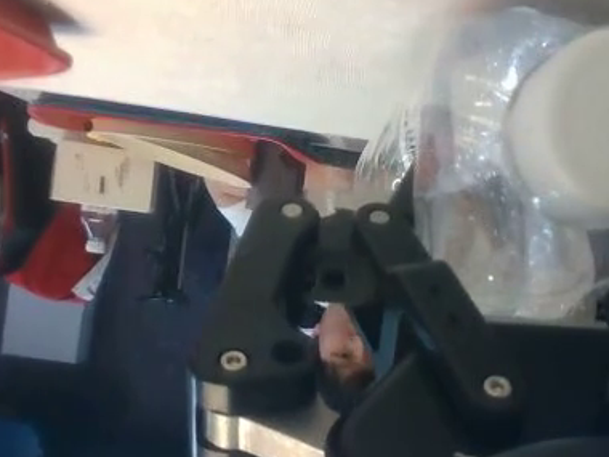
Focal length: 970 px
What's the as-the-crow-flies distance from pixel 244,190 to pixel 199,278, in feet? 8.6
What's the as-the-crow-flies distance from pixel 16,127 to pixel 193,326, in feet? 6.3
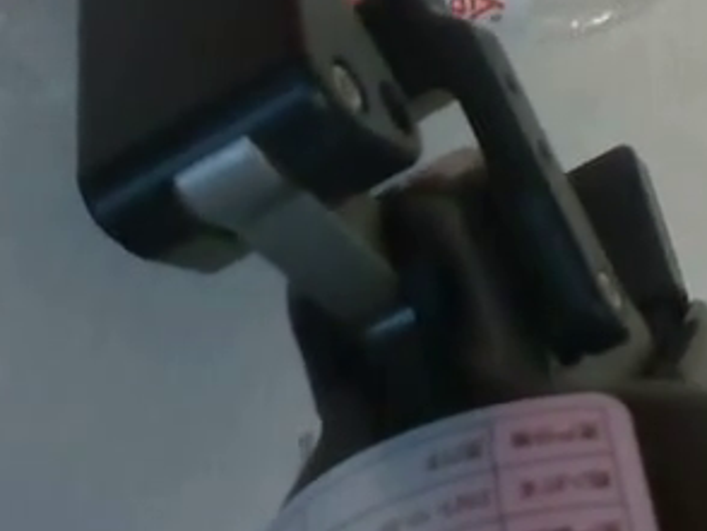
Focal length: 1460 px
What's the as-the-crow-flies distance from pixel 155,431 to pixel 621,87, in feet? 0.5
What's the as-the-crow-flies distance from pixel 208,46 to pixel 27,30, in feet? 0.4
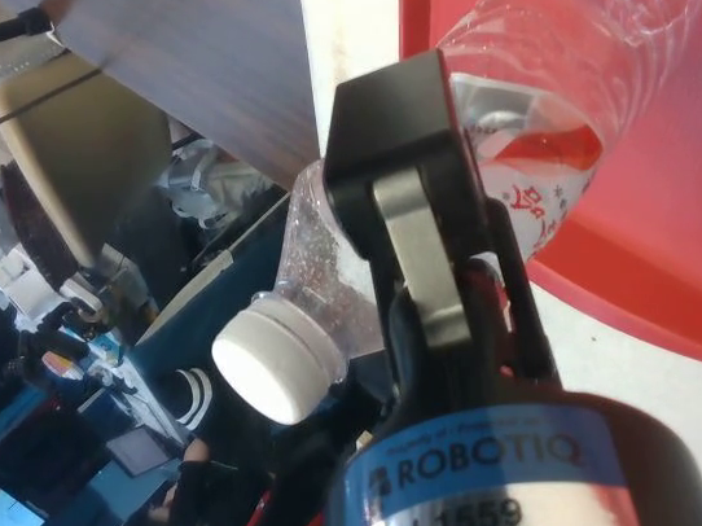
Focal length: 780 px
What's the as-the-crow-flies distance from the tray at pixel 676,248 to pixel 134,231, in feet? 6.9
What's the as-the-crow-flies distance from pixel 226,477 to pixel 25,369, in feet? 3.0
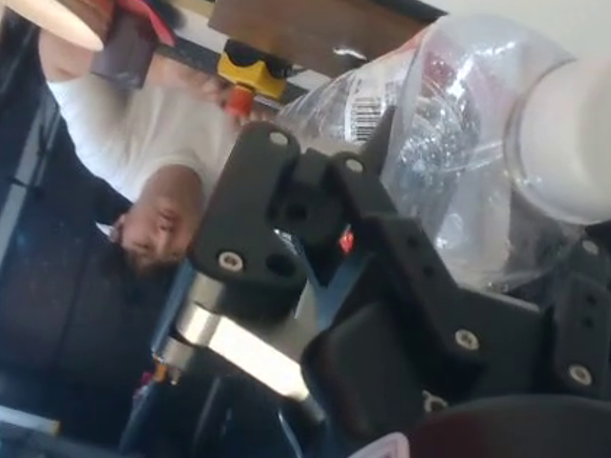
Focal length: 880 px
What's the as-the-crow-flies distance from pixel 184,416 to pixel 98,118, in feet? 9.6
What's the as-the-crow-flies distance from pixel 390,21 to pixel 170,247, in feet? 3.3
